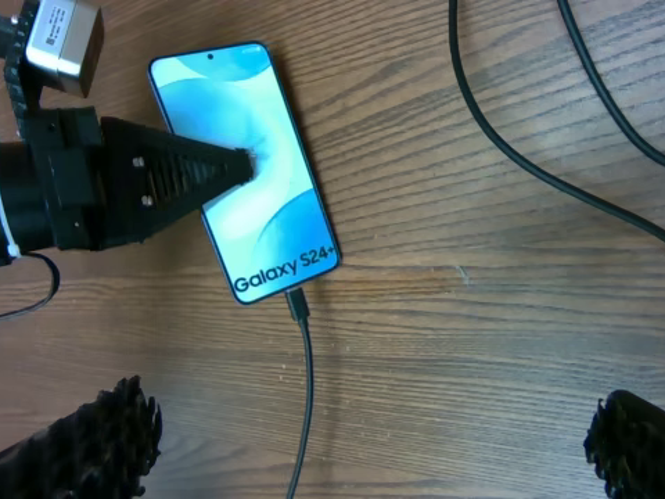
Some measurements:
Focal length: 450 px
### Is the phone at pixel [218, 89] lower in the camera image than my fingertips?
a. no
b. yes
a

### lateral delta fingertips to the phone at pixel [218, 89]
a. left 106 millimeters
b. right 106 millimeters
a

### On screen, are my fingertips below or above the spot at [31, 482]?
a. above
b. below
a

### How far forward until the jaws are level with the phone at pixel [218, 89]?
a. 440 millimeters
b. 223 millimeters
b

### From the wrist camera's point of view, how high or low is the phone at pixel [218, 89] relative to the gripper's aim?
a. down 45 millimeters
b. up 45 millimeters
b

